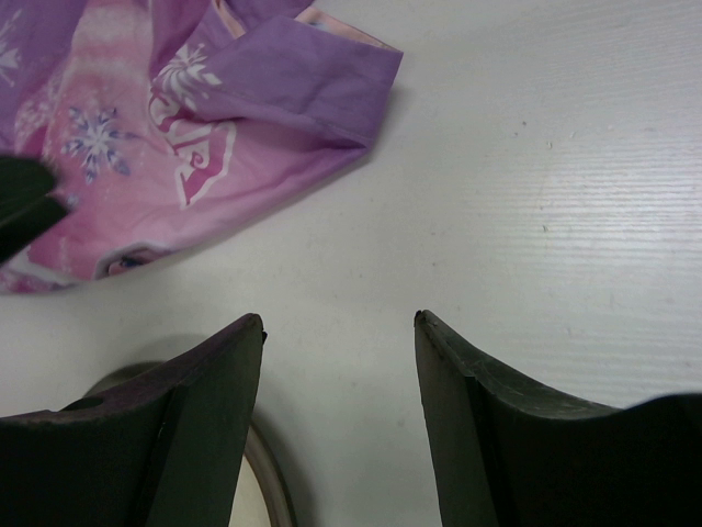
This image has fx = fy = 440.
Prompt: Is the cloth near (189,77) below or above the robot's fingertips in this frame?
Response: above

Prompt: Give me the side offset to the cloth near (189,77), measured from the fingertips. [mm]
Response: 91 left

